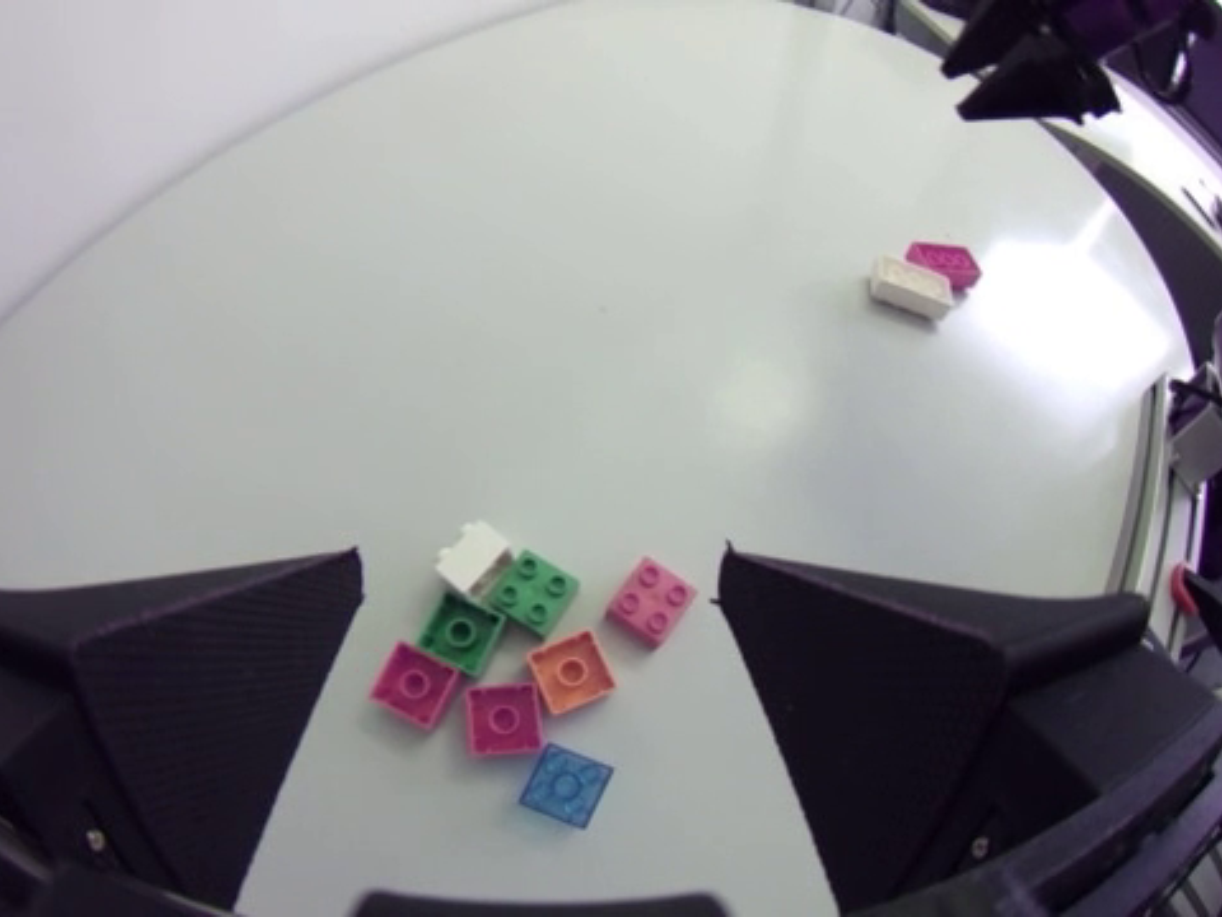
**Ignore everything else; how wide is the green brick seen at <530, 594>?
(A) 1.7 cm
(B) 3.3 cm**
(B) 3.3 cm

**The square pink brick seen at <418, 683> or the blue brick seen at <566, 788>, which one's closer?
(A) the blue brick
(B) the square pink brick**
(A) the blue brick

